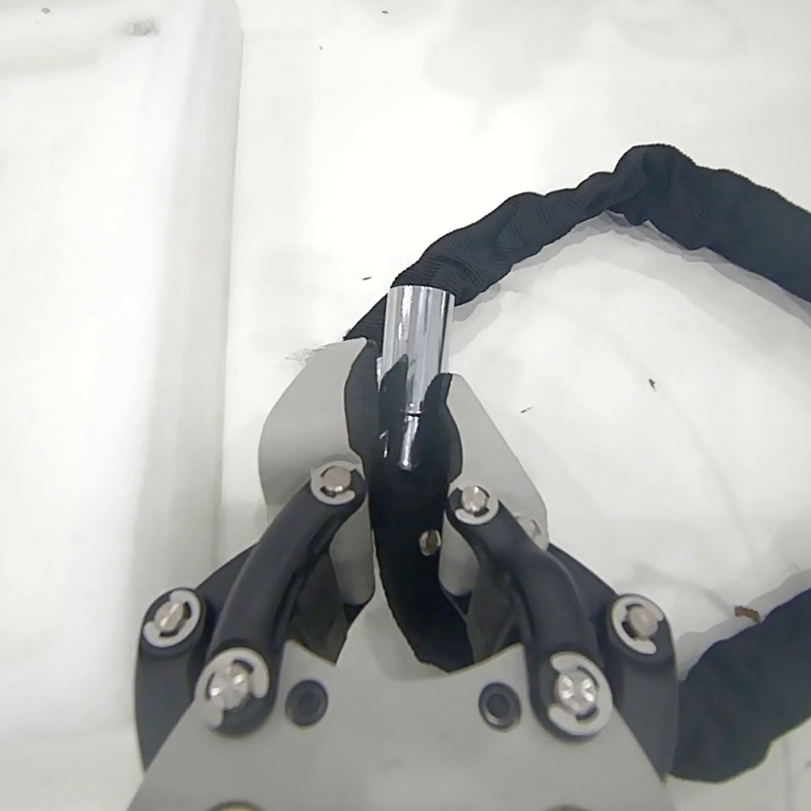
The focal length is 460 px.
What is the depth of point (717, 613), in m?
0.129
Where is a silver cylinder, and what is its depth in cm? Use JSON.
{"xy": [418, 313], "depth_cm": 11.6}
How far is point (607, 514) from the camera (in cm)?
14.0
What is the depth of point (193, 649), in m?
0.066
